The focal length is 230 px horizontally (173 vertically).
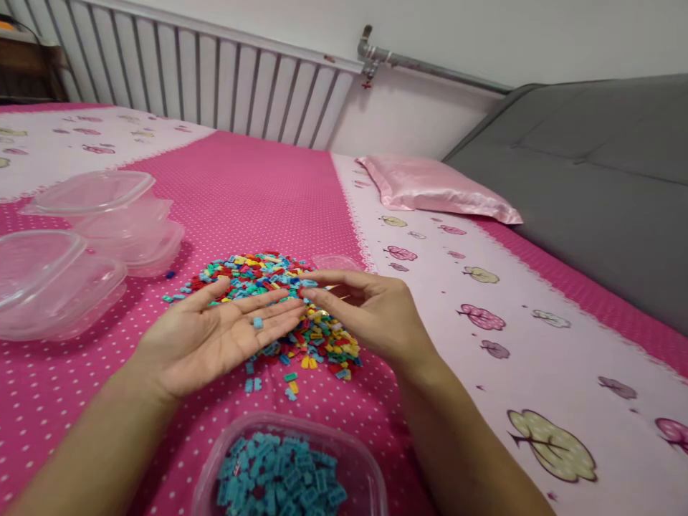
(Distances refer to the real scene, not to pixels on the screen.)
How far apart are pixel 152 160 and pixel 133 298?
0.68 metres

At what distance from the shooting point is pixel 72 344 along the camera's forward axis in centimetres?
17.2

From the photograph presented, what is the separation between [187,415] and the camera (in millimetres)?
169

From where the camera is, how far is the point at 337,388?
25.3 centimetres

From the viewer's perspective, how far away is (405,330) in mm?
175

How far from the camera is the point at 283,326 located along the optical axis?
20.9 centimetres

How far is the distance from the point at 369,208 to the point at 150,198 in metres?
0.65

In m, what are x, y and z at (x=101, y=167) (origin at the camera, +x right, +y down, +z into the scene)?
(-0.625, -0.319, 0.463)

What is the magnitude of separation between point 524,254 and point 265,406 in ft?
2.84

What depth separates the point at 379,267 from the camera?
50.7cm

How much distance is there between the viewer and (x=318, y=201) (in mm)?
726

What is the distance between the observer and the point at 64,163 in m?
0.40

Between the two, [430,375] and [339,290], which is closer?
[430,375]

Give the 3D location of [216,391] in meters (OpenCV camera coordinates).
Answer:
(-0.124, 0.176, 0.197)

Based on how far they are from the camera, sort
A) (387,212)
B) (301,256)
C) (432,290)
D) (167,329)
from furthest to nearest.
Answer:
(387,212)
(432,290)
(301,256)
(167,329)

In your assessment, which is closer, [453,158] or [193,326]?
[193,326]

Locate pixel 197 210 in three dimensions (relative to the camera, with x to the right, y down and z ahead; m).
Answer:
(-0.327, -0.145, 0.451)

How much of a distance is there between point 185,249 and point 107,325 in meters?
0.18

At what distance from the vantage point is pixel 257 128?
1.31 metres

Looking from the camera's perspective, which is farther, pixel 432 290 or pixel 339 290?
pixel 432 290

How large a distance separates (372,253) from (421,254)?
5.83 inches

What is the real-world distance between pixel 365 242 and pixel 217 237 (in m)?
0.35

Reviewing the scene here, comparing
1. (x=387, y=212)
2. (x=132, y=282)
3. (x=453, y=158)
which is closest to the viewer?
(x=132, y=282)
